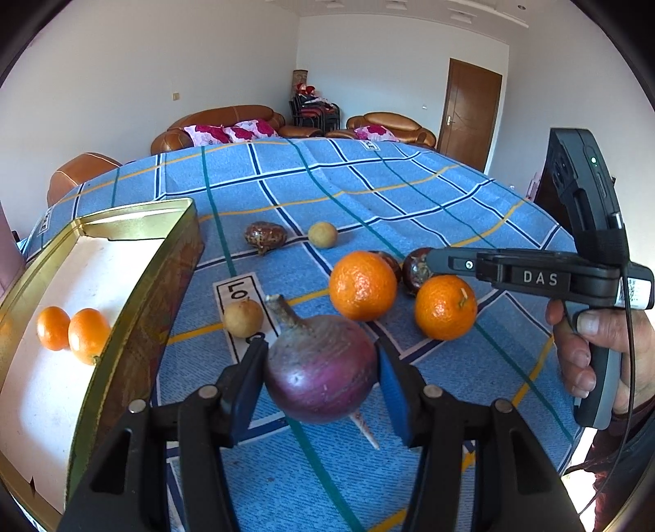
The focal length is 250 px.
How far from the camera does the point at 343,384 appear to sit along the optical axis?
8.6 centimetres

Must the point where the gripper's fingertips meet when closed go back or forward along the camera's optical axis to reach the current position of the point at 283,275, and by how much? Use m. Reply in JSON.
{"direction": "forward", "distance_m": 0.076}

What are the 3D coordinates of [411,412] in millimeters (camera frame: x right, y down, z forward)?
(29, 42, 67)

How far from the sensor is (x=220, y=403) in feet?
0.23

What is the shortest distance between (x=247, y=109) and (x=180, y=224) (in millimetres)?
3297

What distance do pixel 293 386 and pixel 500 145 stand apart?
14.850ft

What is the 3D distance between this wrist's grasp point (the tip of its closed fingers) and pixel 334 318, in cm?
3.2

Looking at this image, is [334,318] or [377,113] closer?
[334,318]

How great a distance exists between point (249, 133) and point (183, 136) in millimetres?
734

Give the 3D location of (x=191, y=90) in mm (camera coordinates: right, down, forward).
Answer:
(-1448, -2125, 1924)

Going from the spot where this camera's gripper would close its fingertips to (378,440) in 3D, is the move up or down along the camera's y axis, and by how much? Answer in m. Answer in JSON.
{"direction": "down", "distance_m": 0.051}

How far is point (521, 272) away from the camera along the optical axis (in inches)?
3.77

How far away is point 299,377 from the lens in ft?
0.28

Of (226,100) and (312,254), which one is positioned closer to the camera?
(312,254)

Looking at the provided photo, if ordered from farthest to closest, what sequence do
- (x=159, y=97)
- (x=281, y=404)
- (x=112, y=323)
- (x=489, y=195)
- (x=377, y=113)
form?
(x=377, y=113), (x=159, y=97), (x=489, y=195), (x=112, y=323), (x=281, y=404)

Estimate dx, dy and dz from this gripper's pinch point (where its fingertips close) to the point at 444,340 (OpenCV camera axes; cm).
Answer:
(8.4, 0.6, 2.0)

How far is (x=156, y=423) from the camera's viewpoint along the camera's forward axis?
0.06 metres

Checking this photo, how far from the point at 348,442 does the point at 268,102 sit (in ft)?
13.60

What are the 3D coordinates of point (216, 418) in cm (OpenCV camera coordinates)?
(-3.3, 4.4, 6.6)

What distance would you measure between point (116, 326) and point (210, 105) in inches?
128.72

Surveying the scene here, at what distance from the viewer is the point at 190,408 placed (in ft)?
0.21

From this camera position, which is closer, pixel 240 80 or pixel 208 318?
pixel 208 318

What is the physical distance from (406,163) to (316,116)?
3.57m

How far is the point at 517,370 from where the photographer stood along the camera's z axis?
13.8cm

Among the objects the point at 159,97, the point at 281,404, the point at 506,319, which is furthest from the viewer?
the point at 159,97

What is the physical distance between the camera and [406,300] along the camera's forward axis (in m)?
0.19

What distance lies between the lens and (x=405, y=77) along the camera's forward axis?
278.0 centimetres
